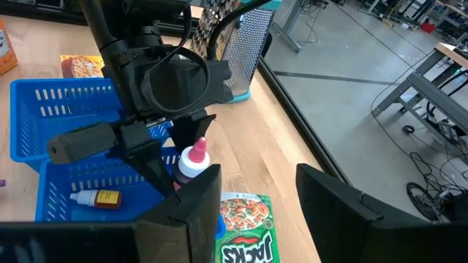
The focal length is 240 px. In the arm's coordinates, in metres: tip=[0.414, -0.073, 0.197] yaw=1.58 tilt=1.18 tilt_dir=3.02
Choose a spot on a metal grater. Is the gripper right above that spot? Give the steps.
Metal grater: at (241, 40)
Spot straight below the gripper: below the picture
Offset right in the picture ≈ 0.019 m
Offset up in the picture ≈ 0.306 m
Picture right, in the arm's axes = (cos(yaw), sin(yaw)) = (cos(1.58), sin(1.58)) = (-0.009, 1.000)
Picture up, in the arm's axes = (-sin(yaw), cos(yaw)) = (-1.000, -0.009)
Move = offset right × picture right + offset up × picture up = 0.019 × (-0.009, 1.000) + 0.306 × (-1.000, -0.009) = (-0.306, 0.016) m
Goal = tip + move = (0.414, -0.073) + (-0.306, 0.016) = (0.108, -0.057) m
Length of the move = √((-0.306)² + 0.016²) = 0.306 m
Lined up (within 0.02 m)? 0.306 ≥ 0.02, so no
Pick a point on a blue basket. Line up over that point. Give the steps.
Blue basket: at (57, 105)
Spot straight below the gripper: below the picture
Offset right in the picture ≈ -0.198 m
Offset up in the picture ≈ 0.169 m
Picture right, in the arm's axes = (cos(yaw), sin(yaw)) = (cos(1.58), sin(1.58)) = (-0.009, 1.000)
Picture up, in the arm's axes = (-sin(yaw), cos(yaw)) = (-1.000, -0.009)
Move = offset right × picture right + offset up × picture up = -0.198 × (-0.009, 1.000) + 0.169 × (-1.000, -0.009) = (-0.167, -0.200) m
Goal = tip + move = (0.414, -0.073) + (-0.167, -0.200) = (0.247, -0.273) m
Length of the move = √((-0.167)² + (-0.200)²) = 0.261 m
Lined up to begin with (within 0.02 m)? 0.261 ≥ 0.02, so no
